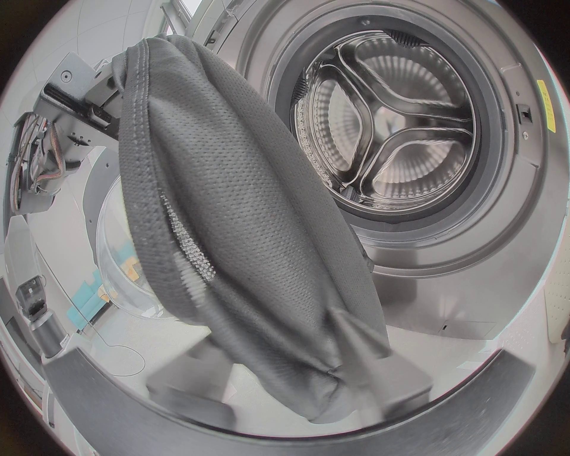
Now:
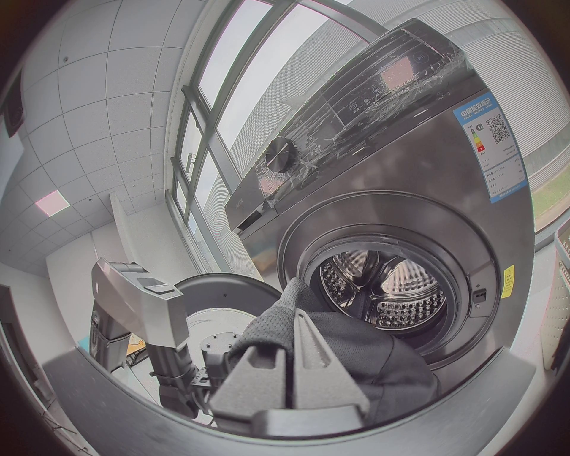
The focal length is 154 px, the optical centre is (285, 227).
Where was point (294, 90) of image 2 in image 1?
out of view
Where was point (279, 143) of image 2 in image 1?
out of view
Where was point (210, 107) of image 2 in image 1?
[191, 17]
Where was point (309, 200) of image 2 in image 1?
out of view
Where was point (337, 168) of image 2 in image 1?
out of view
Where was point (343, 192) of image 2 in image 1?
out of view
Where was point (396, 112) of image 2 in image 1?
out of view
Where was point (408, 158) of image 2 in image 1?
out of view
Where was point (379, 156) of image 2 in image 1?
out of view
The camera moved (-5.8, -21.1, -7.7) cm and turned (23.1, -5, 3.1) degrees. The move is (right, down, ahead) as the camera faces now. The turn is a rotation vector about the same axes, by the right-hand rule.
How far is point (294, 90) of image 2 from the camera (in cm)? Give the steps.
In image 1: out of view, so can't triangulate
Depth by eye: about 77.9 cm
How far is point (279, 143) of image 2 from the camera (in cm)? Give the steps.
In image 1: out of view, so can't triangulate
Depth by eye: about 23.4 cm
